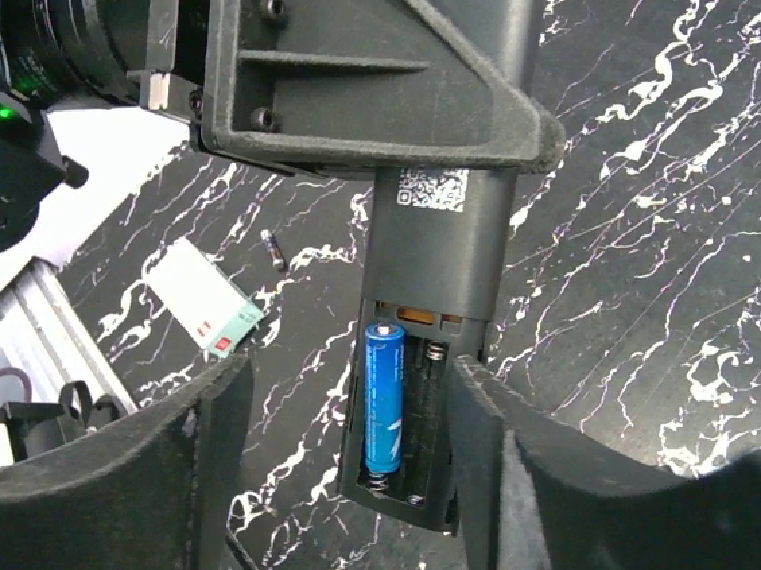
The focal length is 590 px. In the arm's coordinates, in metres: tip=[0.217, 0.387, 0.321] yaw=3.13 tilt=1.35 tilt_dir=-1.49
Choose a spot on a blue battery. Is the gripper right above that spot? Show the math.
Blue battery: at (385, 334)
Where the gripper would land: (362, 381)
Gap right in the image ≈ 0.009 m
Gap up in the image ≈ 0.010 m
Image right, in the arm's axes = (cos(yaw), sin(yaw)) = (cos(3.13), sin(3.13)) = (-1.000, 0.012)
Image up, in the arm's axes = (-sin(yaw), cos(yaw)) = (-0.012, -1.000)
Move = gap right × image right + gap up × image up = 0.009 × (-1.000, 0.012) + 0.010 × (-0.012, -1.000) = (-0.009, -0.010) m
Goal = tip + move = (0.217, 0.387) + (-0.009, -0.010) = (0.208, 0.377) m
Distance to move = √((-0.009)² + (-0.010)²) = 0.013 m
Lined up (within 0.02 m)? 0.013 < 0.02, so yes
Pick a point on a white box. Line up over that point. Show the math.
White box: at (210, 306)
Where the gripper would land: (362, 381)
Gap right in the image ≈ -0.246 m
Gap up in the image ≈ 0.177 m
Image right, in the arm's axes = (cos(yaw), sin(yaw)) = (cos(3.13), sin(3.13)) = (-1.000, 0.012)
Image up, in the arm's axes = (-sin(yaw), cos(yaw)) = (-0.012, -1.000)
Move = gap right × image right + gap up × image up = -0.246 × (-1.000, 0.012) + 0.177 × (-0.012, -1.000) = (0.244, -0.180) m
Goal = tip + move = (0.217, 0.387) + (0.244, -0.180) = (0.461, 0.207) m
Distance to move = √(0.244² + (-0.180)²) = 0.303 m
Lined up to begin with (within 0.02 m)? 0.303 ≥ 0.02, so no
